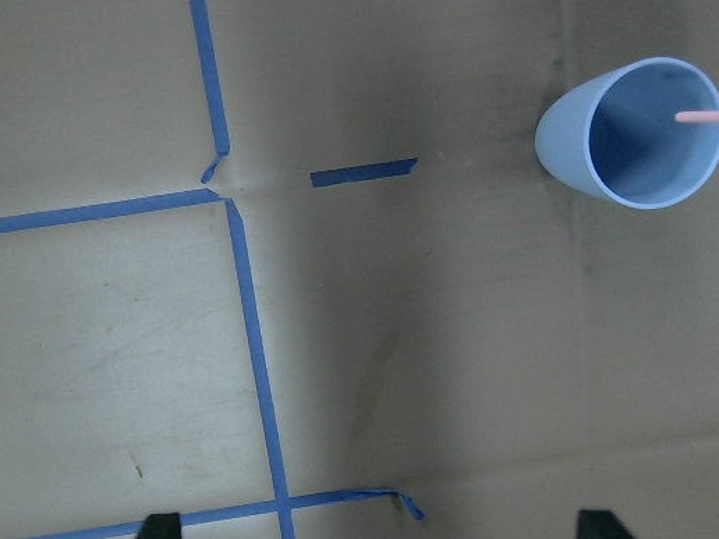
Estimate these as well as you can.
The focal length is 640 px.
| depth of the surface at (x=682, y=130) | 38.3 centimetres |
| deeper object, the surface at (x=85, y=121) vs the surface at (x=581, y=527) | the surface at (x=85, y=121) |
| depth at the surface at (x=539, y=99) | 44.5 centimetres |
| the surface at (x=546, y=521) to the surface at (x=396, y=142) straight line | 31.7 centimetres |
